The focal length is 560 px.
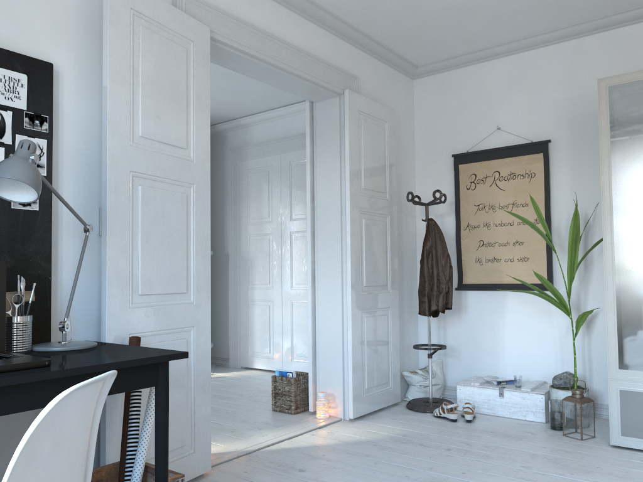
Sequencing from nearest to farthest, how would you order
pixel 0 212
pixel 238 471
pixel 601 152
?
1. pixel 0 212
2. pixel 238 471
3. pixel 601 152

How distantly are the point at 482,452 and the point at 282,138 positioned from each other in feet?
12.6

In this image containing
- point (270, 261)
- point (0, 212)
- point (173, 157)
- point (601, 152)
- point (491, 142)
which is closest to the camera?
point (0, 212)

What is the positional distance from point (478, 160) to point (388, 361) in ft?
5.80

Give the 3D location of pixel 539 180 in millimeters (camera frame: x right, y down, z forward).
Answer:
(1650, -537, 4223)

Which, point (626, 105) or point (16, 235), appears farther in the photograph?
point (626, 105)

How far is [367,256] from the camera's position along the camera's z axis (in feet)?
13.4

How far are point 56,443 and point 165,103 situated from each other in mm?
1987

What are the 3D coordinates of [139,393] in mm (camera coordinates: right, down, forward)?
(-737, 576, 2249)

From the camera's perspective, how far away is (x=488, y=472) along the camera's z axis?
2.84 meters

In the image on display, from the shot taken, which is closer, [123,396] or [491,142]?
[123,396]

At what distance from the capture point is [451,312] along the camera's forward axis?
15.3ft

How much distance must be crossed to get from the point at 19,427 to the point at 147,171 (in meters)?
1.19

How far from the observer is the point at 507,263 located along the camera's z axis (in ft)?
14.3

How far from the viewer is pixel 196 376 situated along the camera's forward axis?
9.17 feet

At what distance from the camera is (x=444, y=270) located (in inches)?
165

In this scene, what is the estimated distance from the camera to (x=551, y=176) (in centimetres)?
420

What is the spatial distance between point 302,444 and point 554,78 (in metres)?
3.22

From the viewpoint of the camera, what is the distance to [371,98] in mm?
4380

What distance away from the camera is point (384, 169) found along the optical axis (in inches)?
171

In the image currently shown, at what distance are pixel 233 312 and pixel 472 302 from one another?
285cm

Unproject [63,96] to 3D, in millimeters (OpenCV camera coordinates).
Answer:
(-1112, -664, 2395)
